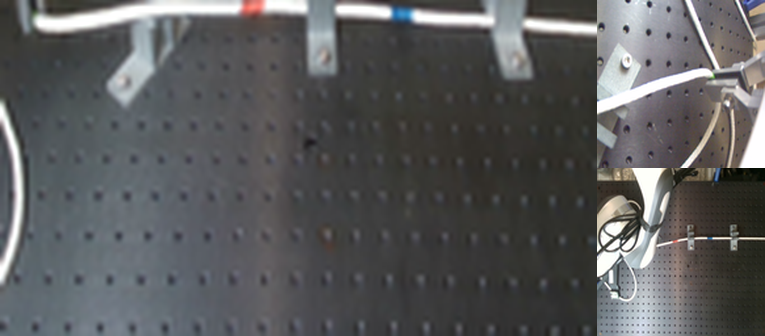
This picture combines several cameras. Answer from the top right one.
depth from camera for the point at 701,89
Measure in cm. 18.4
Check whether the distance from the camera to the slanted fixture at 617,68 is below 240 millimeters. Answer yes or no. yes
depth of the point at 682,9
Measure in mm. 161
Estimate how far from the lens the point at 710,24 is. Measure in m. 0.200
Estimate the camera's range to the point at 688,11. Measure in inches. 6.6
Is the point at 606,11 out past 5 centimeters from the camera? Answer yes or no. yes
